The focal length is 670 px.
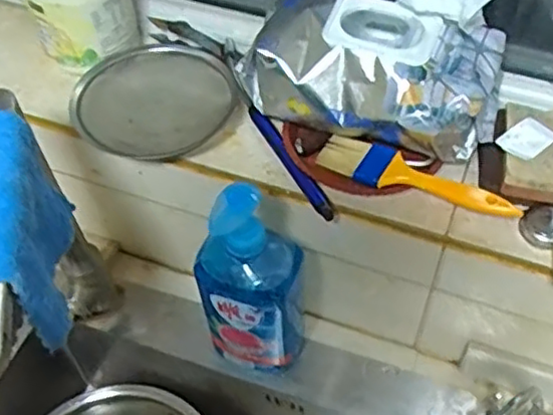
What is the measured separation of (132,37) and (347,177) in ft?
0.977

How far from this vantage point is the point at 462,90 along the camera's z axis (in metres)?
0.575

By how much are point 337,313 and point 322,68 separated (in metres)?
0.307

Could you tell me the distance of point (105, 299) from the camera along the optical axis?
0.782 meters

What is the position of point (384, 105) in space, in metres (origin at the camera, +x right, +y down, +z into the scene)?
(0.095, -0.090, 0.588)

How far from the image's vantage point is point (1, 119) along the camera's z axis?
1.699ft

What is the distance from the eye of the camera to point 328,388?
2.366ft

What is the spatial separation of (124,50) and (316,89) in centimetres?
24.7

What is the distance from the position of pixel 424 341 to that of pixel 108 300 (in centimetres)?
36.7

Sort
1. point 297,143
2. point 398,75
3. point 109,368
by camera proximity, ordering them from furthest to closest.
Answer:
point 109,368 → point 297,143 → point 398,75

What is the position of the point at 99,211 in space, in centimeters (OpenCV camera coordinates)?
(-21.3, 0.5, 81.2)

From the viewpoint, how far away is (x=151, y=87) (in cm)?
72.3

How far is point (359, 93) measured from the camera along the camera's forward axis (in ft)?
1.956

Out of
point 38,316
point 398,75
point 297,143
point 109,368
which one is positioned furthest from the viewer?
point 109,368

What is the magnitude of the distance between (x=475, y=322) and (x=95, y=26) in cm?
51.6

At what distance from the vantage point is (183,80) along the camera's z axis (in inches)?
28.68

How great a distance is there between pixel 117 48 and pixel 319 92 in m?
0.251

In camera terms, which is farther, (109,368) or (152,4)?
(109,368)

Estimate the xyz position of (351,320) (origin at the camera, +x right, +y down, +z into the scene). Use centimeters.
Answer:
(8.9, 13.2, 78.4)

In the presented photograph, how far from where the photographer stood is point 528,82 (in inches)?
26.45

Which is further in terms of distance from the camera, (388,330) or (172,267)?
(172,267)

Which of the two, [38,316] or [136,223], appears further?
[136,223]

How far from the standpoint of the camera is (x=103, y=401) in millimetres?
852
